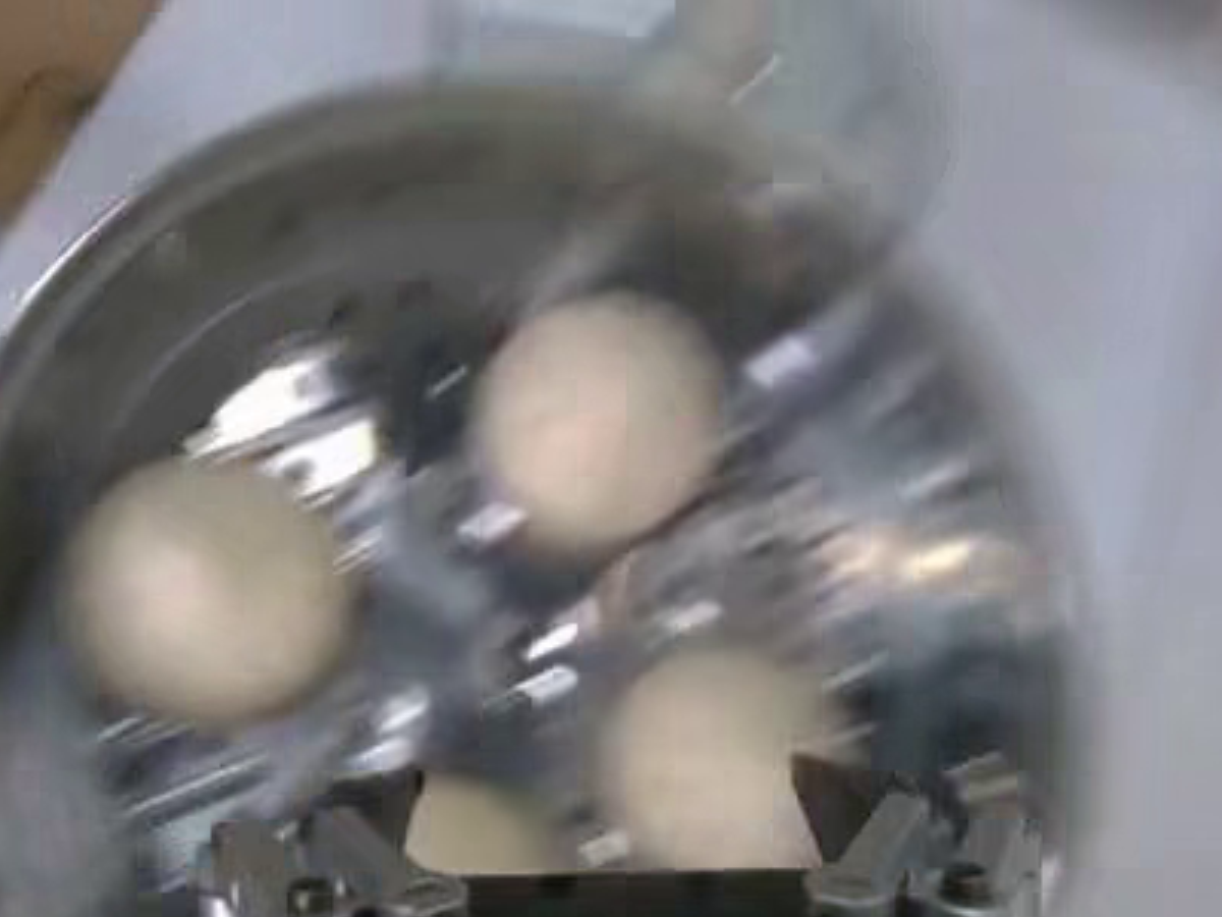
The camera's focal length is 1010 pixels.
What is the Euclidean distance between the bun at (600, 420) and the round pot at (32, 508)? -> About 15.4 cm.
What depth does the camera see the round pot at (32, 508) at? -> About 26.3 cm.
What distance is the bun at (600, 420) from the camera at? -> About 28.9 cm.
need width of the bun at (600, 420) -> About 7.7 cm.
